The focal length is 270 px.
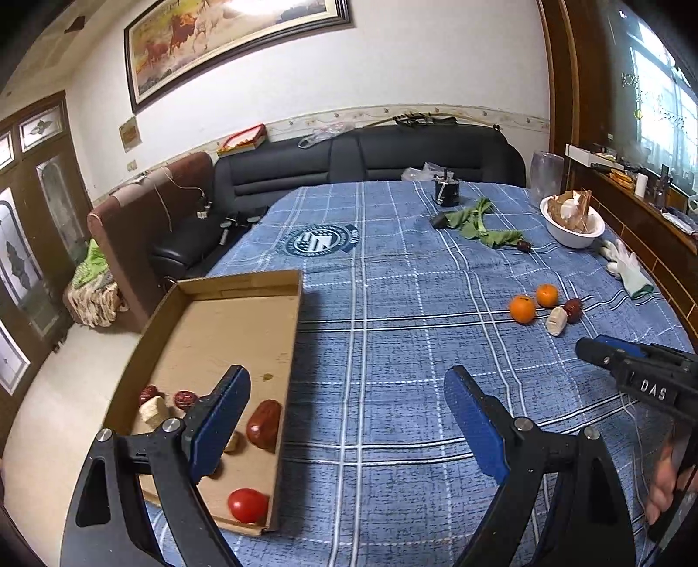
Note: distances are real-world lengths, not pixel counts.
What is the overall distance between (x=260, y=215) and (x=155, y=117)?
150.6 centimetres

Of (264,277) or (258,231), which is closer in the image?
(264,277)

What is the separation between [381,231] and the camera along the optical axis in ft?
1.608

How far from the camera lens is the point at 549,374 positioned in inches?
8.48

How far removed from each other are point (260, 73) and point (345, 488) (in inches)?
76.52

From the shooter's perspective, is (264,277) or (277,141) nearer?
(264,277)

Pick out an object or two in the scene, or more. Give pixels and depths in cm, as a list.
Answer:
- dark sofa (393, 157): 123.5 cm
- shallow cardboard tray (227, 323): 32.8 cm
- tomato (248, 505): 13.9 cm
- long red fruit (264, 424): 19.4 cm
- pale chunk (153, 412): 19.4 cm

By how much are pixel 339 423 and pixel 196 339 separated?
0.216m

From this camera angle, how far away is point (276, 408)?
0.212 m

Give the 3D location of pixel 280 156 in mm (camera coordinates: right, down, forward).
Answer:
(-379, -773, 1342)

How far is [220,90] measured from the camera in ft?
4.223

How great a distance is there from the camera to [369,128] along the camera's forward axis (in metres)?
1.278

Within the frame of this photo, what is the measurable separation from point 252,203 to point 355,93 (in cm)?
90.3

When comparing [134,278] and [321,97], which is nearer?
[134,278]

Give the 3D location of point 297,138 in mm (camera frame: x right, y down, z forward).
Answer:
(-298, -924, 1387)

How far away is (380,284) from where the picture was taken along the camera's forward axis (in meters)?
0.364

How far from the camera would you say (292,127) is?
1.434 metres

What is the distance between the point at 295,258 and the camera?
44.1cm
